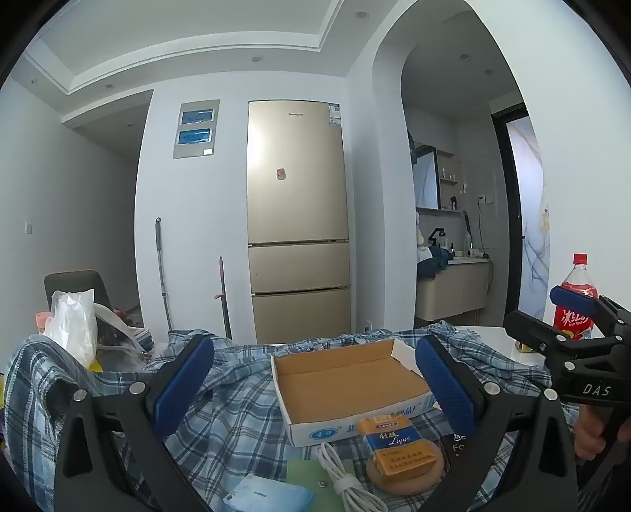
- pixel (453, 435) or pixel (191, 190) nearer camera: Pixel (453, 435)
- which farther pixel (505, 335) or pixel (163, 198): Pixel (163, 198)
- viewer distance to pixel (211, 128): 150 cm
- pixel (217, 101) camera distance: 148 cm
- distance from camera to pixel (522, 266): 147 cm
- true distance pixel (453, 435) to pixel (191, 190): 184 cm
